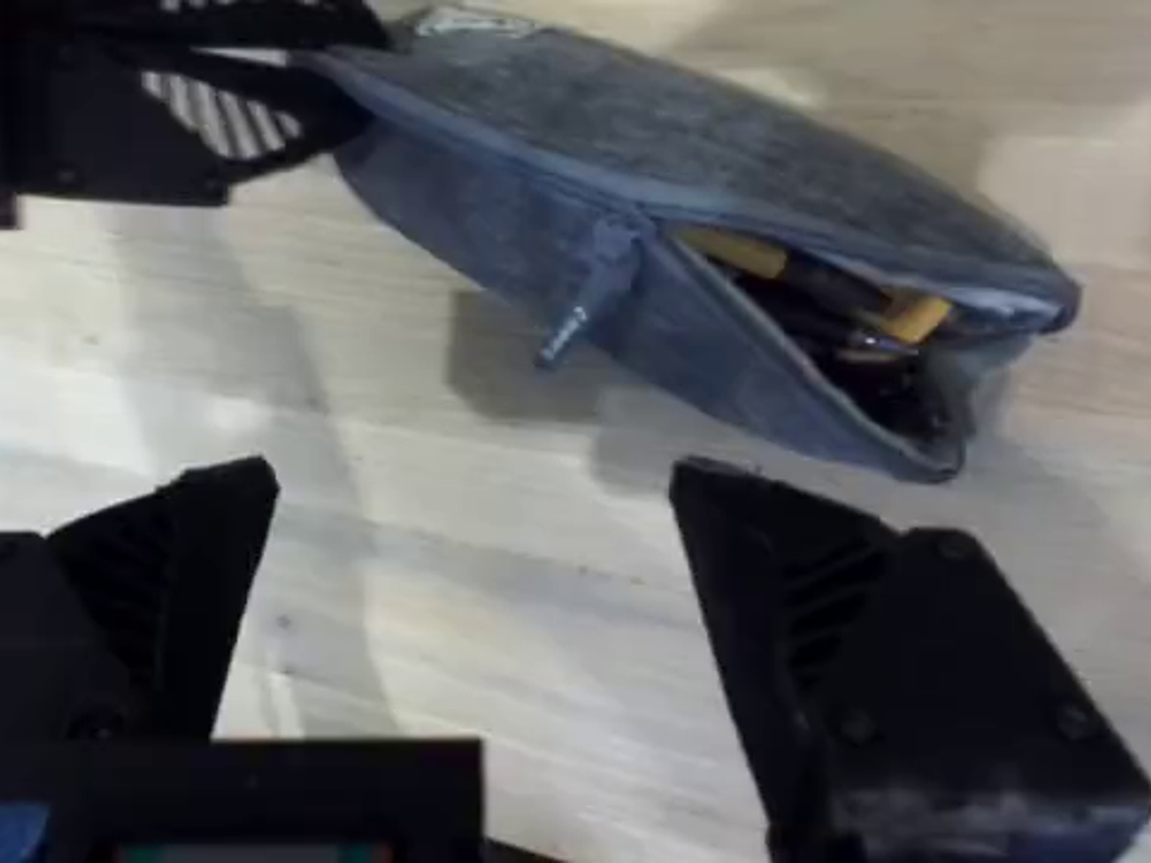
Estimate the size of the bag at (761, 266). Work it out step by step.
Physical size ≈ 19.9 cm
Edge pixels: (367, 131), (1016, 354)
Apparent size = √((1016 − 367)² + (354 − 131)²) = 686 px
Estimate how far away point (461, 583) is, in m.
0.38
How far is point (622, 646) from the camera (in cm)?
35.8
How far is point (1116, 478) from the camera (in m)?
0.28
